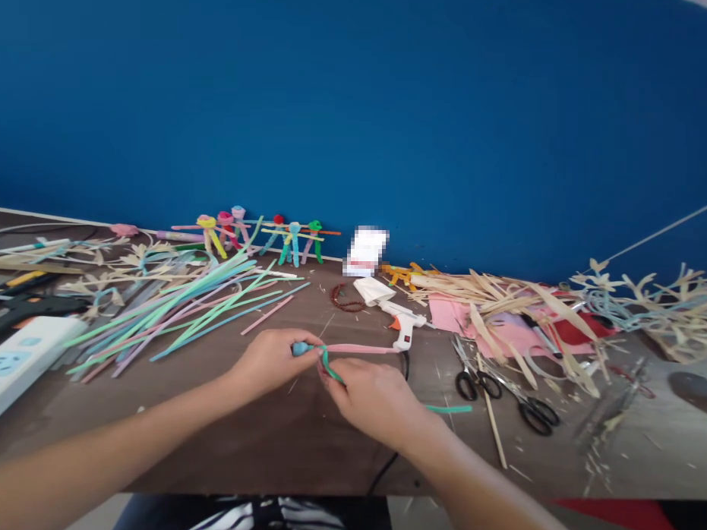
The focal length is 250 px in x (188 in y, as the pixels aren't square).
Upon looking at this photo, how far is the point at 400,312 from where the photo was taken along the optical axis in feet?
1.615

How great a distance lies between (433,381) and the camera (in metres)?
0.421

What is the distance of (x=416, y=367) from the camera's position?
434mm

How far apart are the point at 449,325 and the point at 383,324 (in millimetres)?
145

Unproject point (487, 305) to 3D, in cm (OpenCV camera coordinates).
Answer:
(30.2, 12.2, 56.9)

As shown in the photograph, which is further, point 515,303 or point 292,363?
point 515,303

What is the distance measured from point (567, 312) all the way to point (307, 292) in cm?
55.9

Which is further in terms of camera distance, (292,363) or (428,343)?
(428,343)

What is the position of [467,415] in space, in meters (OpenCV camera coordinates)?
(0.175, 0.309, 0.392)

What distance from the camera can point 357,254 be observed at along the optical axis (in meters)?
0.542

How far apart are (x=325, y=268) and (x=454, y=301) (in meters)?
0.318

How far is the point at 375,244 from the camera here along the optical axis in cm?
52.5

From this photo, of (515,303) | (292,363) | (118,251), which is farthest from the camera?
(515,303)

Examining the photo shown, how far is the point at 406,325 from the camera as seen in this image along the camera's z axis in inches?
18.72

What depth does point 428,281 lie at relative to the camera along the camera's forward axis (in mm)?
603

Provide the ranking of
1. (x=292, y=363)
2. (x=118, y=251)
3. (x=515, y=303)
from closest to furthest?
(x=292, y=363) → (x=118, y=251) → (x=515, y=303)

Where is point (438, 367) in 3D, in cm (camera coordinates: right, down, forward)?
(14.9, 24.0, 44.3)

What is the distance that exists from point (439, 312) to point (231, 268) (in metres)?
0.453

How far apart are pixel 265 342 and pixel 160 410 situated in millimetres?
109

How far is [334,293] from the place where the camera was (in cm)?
52.1

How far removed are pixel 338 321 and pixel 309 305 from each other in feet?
0.225

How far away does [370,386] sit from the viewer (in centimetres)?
25.9
